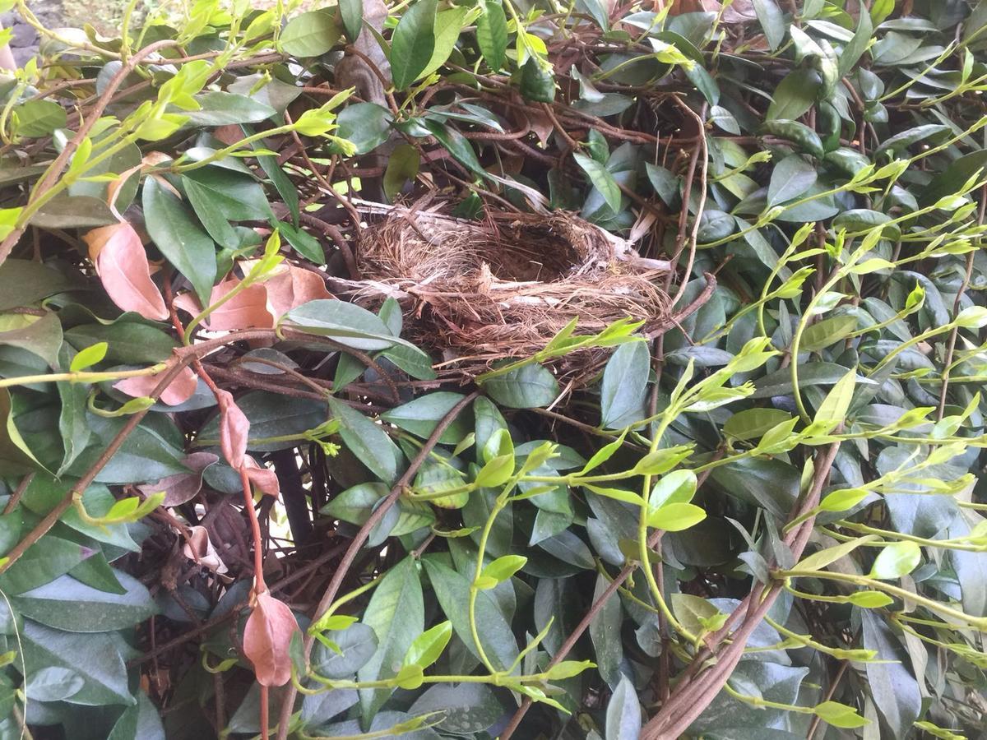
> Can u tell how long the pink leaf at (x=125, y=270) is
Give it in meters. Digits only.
0.041
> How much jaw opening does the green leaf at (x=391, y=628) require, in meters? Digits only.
0.024
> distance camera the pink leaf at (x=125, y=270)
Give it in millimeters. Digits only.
273
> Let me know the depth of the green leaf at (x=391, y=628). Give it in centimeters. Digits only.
30.1
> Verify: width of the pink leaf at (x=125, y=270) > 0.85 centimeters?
Yes
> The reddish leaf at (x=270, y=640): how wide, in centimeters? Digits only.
1.7
